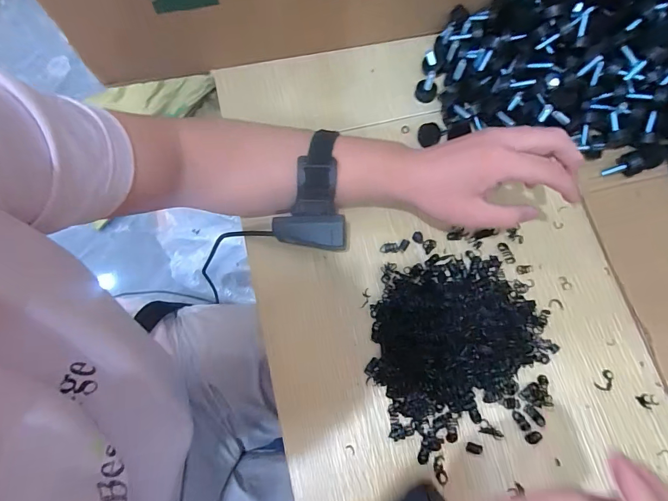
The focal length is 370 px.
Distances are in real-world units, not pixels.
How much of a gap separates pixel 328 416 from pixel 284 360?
0.204 ft

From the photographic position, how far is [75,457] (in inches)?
9.35

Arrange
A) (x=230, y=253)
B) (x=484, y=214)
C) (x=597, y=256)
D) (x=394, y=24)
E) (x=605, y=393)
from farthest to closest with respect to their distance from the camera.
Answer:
(x=230, y=253)
(x=394, y=24)
(x=597, y=256)
(x=605, y=393)
(x=484, y=214)

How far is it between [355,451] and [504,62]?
0.422 m

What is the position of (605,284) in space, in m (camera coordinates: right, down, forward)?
(0.271, 0.034, 0.373)

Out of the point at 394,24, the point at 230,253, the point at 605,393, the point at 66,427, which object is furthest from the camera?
the point at 230,253

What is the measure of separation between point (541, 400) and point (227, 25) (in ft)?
1.570

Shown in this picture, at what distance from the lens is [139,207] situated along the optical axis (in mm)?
328

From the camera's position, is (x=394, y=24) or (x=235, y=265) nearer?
(x=394, y=24)

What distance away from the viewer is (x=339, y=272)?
0.370m

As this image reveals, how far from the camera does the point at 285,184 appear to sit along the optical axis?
0.342m

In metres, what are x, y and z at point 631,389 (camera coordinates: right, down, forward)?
(0.275, 0.129, 0.345)

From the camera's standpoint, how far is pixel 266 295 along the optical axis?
35.4 cm

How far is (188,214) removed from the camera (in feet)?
3.374

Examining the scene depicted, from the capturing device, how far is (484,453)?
12.78 inches

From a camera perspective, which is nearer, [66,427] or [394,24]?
[66,427]

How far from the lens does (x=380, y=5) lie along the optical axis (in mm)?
404

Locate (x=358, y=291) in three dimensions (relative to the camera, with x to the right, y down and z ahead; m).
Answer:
(0.024, 0.040, 0.363)

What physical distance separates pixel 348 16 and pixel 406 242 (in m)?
0.258

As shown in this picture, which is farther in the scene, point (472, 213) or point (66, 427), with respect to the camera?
point (472, 213)

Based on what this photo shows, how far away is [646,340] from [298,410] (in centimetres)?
33.6

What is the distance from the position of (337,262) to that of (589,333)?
251mm

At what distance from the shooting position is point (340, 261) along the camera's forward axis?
1.223ft
